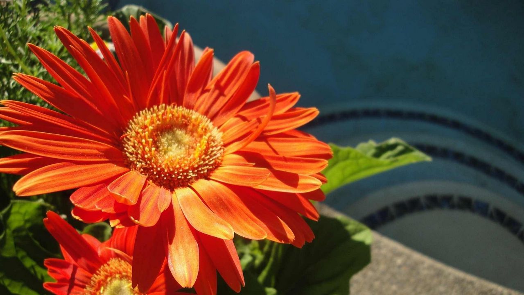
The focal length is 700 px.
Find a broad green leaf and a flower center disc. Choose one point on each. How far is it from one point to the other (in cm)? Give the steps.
Broad green leaf: at (368, 161), depth: about 24.6 cm
Flower center disc: at (172, 145), depth: about 22.5 cm
Offset across the image: about 6.6 cm
Depth offset = 24.6 - 22.5 = 2.1 cm
Distance = sqrt(offset across the image^2 + depth offset^2) = sqrt(6.6^2 + 2.1^2) = 6.9 cm
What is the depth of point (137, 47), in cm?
20.5
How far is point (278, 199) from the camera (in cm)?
19.4
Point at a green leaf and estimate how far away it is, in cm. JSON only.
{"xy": [307, 261], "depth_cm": 24.5}
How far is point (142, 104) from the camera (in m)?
0.215
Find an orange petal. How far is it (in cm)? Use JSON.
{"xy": [65, 177], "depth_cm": 17.8}
